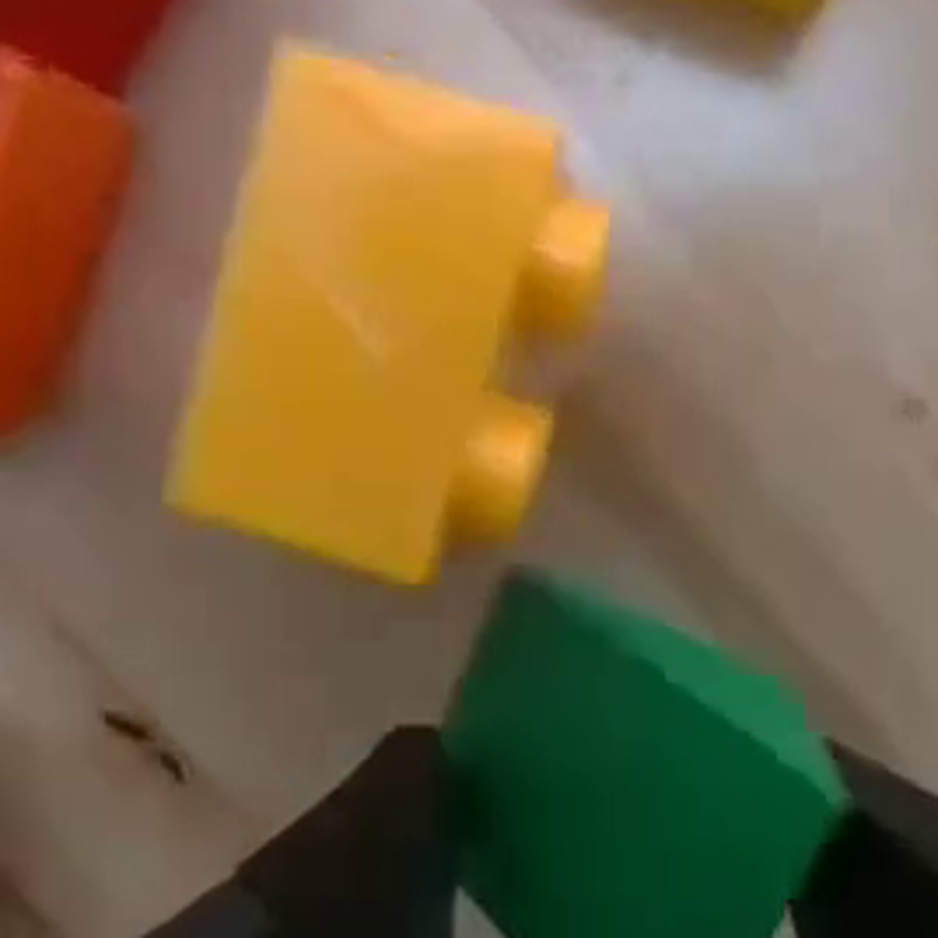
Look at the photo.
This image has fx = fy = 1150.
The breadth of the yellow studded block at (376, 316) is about 21 millimeters.
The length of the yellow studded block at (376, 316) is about 33 millimeters.
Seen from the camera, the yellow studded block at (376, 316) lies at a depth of 79 millimeters.
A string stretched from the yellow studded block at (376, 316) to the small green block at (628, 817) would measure 44 millimeters.
